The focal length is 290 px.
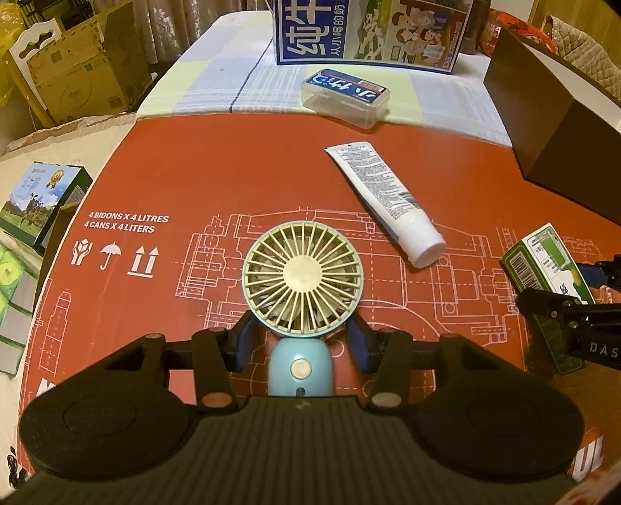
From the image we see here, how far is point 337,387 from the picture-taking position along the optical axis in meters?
0.155

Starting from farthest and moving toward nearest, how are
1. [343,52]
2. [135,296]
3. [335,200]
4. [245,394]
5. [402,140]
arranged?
[343,52] > [402,140] > [335,200] > [135,296] > [245,394]

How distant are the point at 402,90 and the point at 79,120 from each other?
109.3 centimetres

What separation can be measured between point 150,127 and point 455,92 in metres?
0.409

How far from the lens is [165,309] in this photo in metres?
0.178

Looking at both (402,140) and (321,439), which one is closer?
(321,439)

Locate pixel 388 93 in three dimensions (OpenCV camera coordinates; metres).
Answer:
(0.092, -0.164, 0.269)

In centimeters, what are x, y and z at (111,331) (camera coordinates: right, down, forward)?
(-13.5, 6.0, 16.6)

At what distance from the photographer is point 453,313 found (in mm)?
178

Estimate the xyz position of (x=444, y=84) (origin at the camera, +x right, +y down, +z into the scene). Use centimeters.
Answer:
(20.9, -24.0, 34.1)

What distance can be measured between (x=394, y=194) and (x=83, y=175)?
0.609 m

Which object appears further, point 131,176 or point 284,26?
point 284,26

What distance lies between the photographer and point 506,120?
292 millimetres

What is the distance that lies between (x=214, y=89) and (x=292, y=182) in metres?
0.192

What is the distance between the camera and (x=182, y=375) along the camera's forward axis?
154 millimetres

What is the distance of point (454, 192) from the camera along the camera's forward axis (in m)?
0.235

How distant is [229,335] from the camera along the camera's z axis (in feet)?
0.369

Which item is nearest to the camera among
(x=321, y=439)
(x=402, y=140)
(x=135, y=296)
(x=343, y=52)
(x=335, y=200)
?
(x=321, y=439)

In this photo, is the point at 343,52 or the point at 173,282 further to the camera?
the point at 343,52

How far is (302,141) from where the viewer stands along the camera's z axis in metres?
0.264

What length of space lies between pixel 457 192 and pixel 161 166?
280 mm

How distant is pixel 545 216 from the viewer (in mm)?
227

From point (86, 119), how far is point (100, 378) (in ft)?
3.740
